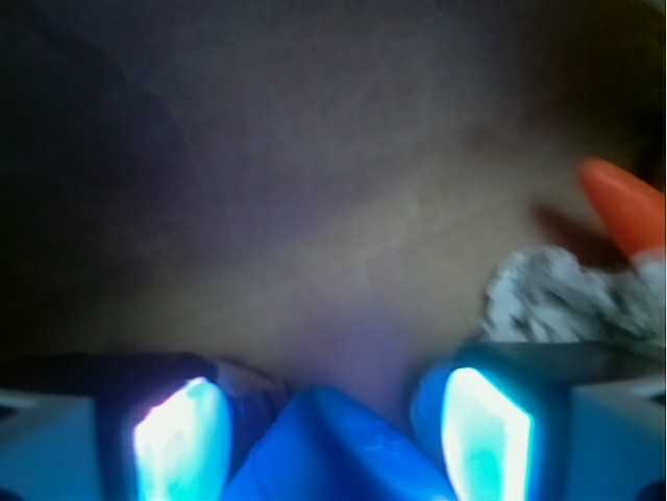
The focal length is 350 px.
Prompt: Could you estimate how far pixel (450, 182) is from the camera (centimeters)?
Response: 8.5

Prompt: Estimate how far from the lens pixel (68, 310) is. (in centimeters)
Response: 6.8

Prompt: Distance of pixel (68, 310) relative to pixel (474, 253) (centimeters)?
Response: 9.3

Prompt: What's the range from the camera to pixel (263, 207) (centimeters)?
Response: 7.5

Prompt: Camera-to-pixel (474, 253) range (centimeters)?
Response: 8.5

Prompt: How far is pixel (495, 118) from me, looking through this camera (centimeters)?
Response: 8.3

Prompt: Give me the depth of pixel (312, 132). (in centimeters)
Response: 7.1

